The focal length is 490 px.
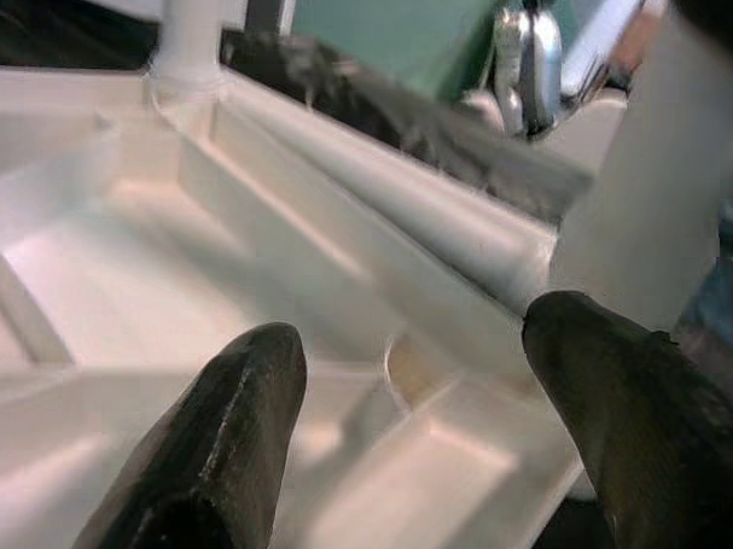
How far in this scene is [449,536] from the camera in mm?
136

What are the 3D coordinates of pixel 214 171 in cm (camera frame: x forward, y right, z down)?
(24.1, -7.5, -5.0)

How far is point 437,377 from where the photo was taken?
17.5cm

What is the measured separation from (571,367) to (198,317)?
14.0 centimetres

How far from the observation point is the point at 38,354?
0.501 ft

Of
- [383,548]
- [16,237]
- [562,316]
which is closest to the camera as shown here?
[562,316]

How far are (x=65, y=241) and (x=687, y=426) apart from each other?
214 mm

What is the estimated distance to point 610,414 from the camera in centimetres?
7.3

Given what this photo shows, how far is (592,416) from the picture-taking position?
0.077 metres

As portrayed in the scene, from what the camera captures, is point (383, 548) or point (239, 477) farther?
point (383, 548)

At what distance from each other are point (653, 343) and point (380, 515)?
94 millimetres

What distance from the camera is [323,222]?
0.221 meters

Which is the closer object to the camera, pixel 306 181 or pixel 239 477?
pixel 239 477

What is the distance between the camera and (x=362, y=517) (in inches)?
5.30

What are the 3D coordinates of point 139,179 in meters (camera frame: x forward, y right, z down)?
(0.245, -0.113, -0.047)

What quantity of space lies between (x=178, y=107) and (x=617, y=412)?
27.3cm

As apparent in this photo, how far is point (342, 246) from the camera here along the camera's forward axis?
21.3 centimetres

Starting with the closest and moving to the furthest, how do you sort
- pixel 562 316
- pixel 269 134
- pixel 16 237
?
pixel 562 316 → pixel 16 237 → pixel 269 134

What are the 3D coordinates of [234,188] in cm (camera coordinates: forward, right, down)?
(23.4, -6.2, -4.1)

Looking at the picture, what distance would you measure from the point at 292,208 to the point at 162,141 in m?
0.081

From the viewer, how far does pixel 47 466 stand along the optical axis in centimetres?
12.3

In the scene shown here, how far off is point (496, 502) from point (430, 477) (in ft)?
0.070

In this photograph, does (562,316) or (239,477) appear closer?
(239,477)
